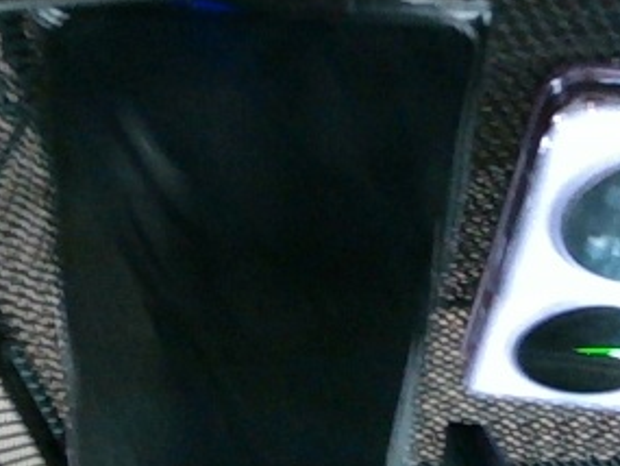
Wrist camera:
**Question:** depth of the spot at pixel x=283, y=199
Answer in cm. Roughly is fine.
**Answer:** Around 14cm

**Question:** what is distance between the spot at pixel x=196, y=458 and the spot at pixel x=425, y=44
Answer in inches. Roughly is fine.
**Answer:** Around 4in

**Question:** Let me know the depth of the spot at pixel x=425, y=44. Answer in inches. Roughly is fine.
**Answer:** Around 5in

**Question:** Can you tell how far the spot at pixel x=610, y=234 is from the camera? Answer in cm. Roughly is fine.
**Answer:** Around 16cm

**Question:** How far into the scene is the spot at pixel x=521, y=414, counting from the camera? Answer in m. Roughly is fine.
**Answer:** Around 0.27m

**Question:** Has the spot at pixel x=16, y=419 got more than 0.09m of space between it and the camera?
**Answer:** Yes

